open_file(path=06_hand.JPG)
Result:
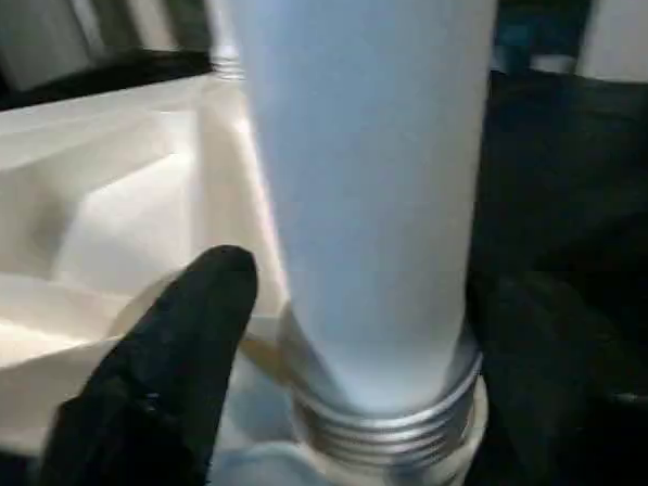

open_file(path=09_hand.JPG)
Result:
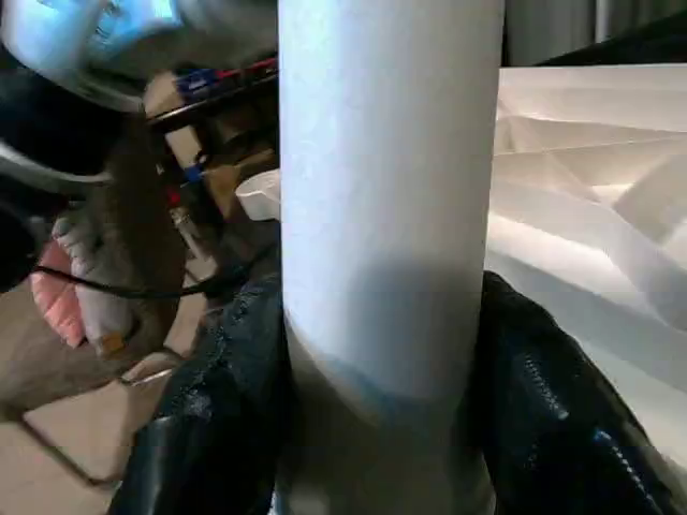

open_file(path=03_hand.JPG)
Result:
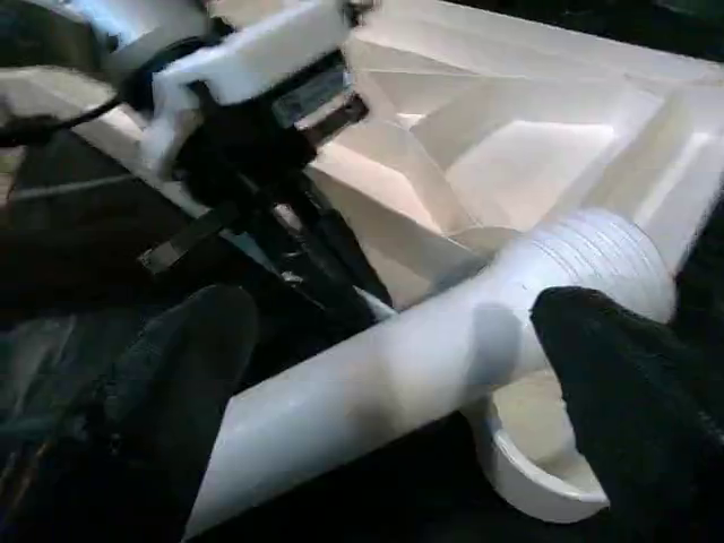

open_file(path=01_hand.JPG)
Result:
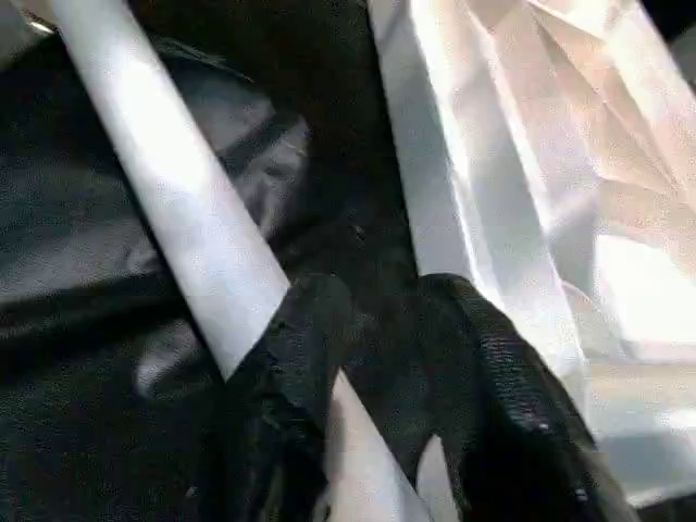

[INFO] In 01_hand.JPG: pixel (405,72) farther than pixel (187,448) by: 11 centimetres
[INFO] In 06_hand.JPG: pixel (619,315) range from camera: 17 centimetres
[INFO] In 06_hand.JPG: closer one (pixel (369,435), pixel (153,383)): pixel (153,383)
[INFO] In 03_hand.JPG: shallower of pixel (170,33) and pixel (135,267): pixel (170,33)
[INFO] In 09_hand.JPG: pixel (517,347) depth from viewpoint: 7 centimetres
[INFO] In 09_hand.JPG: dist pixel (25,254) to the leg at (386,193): 29 centimetres
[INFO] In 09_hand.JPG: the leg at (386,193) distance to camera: 7 centimetres
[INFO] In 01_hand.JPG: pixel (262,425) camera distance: 7 centimetres
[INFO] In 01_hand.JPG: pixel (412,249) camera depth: 21 centimetres
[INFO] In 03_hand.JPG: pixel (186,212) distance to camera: 28 centimetres
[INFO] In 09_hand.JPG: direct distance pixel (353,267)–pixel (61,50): 20 centimetres
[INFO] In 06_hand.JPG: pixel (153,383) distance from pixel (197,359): 1 centimetre
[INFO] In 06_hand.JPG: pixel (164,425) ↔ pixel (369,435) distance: 4 centimetres
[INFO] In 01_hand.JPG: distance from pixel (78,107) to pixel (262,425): 15 centimetres
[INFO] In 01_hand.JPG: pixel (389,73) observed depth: 25 centimetres
